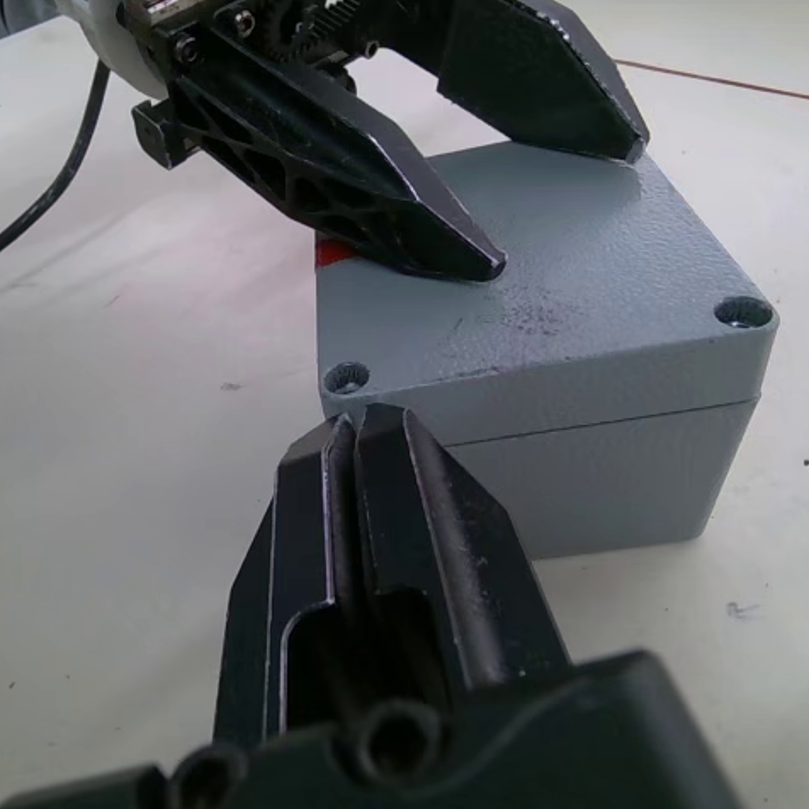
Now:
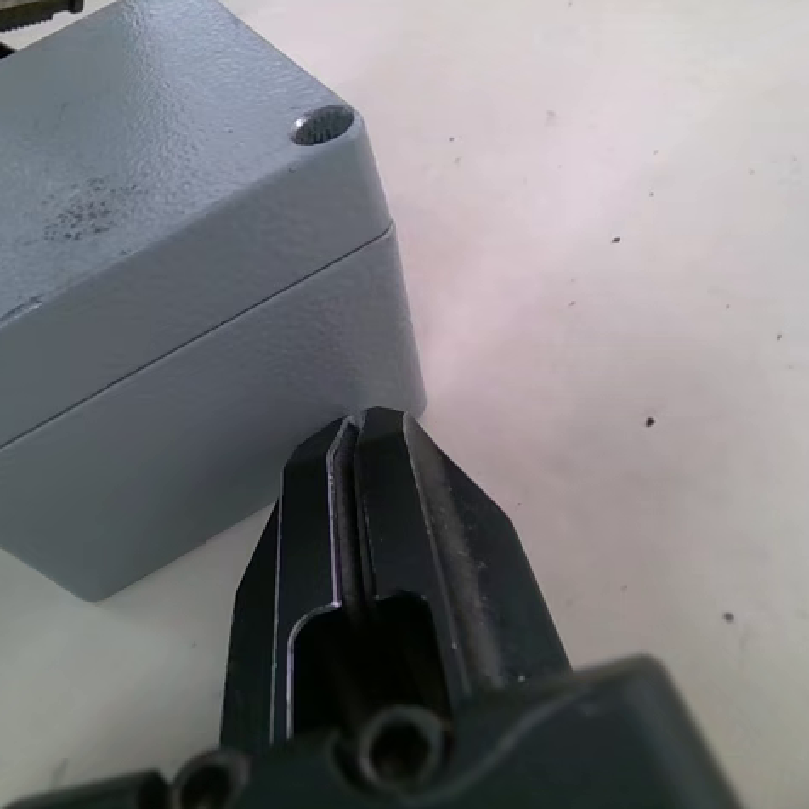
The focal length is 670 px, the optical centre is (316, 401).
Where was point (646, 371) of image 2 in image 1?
hidden
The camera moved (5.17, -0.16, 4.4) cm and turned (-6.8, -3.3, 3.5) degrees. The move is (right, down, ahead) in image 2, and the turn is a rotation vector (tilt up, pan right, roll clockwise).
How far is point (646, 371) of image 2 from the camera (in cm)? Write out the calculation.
Match in image 1: hidden, so can't triangulate
Depth ≈ 11.9 cm
